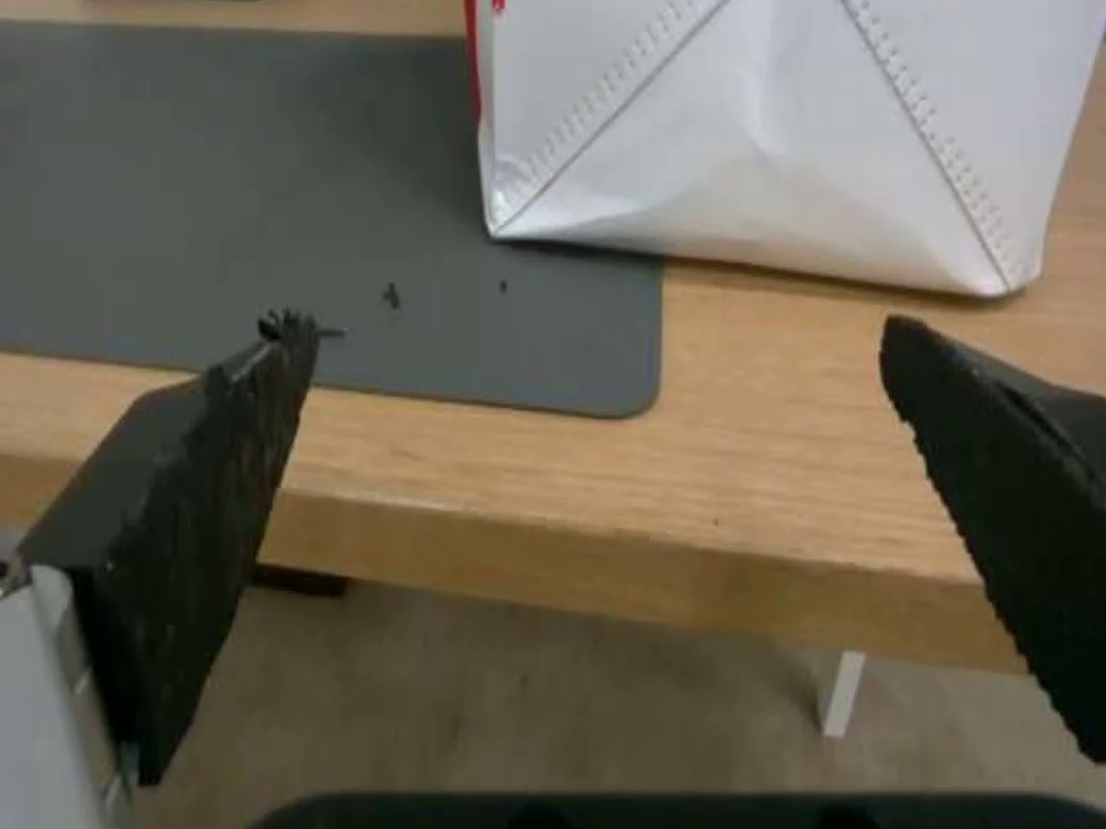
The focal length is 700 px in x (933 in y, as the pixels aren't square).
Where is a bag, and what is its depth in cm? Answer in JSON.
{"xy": [801, 49], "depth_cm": 23.7}
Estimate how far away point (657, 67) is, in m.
0.250
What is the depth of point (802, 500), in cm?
19.5
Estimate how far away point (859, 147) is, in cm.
24.4
